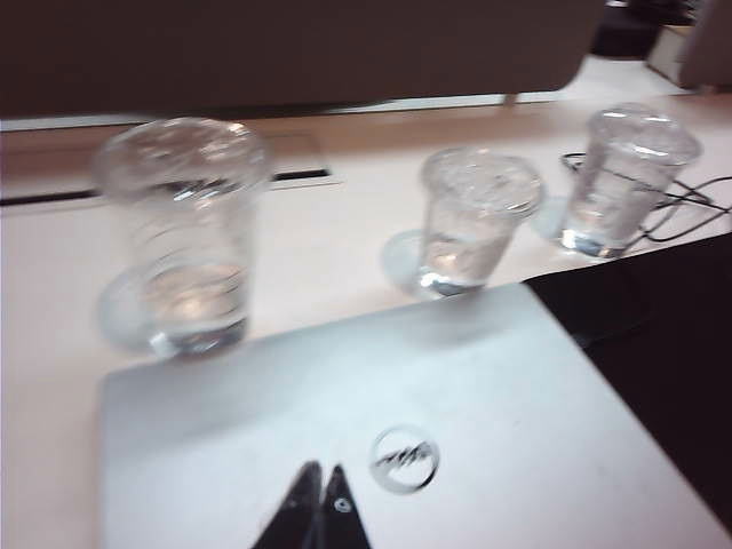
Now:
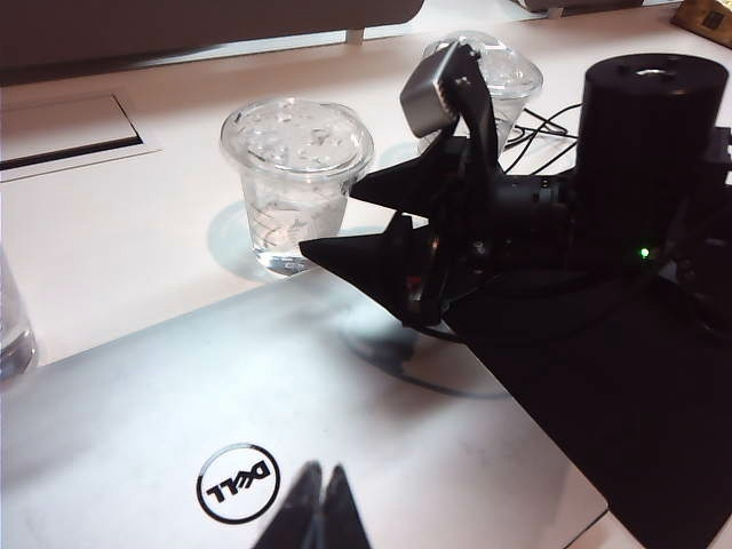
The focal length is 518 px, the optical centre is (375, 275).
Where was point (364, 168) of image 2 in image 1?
[532, 214]
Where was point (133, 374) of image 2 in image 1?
[323, 356]
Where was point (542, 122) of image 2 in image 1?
[687, 191]
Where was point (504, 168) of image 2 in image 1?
[649, 230]
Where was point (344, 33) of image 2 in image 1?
[499, 97]
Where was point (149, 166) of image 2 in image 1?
[334, 194]
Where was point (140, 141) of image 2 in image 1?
[327, 173]
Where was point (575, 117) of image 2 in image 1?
[724, 189]
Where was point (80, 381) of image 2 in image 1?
[284, 354]
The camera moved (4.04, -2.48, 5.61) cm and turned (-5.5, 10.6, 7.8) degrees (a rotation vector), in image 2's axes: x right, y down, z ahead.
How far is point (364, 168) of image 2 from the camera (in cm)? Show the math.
Match in image 1: (532, 214)
Lens distortion: small
With the camera's turn undone = (532, 214) rotated by (5.5, -10.6, -7.8) degrees = (421, 152)
Parallax in x = 421 − 364 = 57 px
Pixels from centre = 421 − 375 = 46 px
Depth = (focal length × move right − pixels from centre × move ahead) / parallax = (518 × 4.04 − 46 × 5.61) / 57 = (2092.72 − 258.06) / 57 = 1834.66 / 57 = 32.2 cm
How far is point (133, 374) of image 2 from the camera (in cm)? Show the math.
Match in image 1: (323, 356)
Lens distortion: small
With the camera's turn undone = (323, 356) rotated by (5.5, -10.6, -7.8) degrees = (233, 321)
Parallax in x = 233 − 133 = 100 px
Pixels from centre = 233 − 375 = -142 px
Depth = (focal length × move right − pixels from centre × move ahead) / parallax = (518 × 4.04 − (-142) × 5.61) / 100 = (2092.72 − (-796.62)) / 100 = 2889.34 / 100 = 28.9 cm
